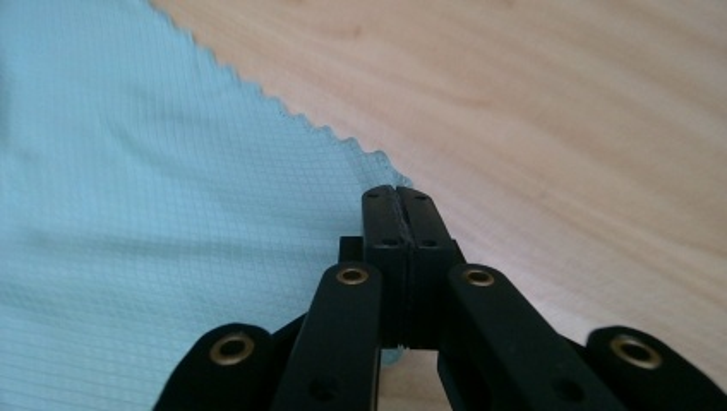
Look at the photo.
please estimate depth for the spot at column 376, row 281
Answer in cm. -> I'd estimate 7.1 centimeters.
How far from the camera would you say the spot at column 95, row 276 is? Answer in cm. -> I'd estimate 11.7 centimeters.
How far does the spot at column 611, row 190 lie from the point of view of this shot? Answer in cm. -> I'd say 13.9 centimeters.
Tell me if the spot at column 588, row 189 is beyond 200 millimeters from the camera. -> no
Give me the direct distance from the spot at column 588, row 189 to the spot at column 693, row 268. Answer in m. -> roughly 0.042 meters
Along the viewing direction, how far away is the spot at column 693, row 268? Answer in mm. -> Roughly 128 millimeters from the viewpoint.
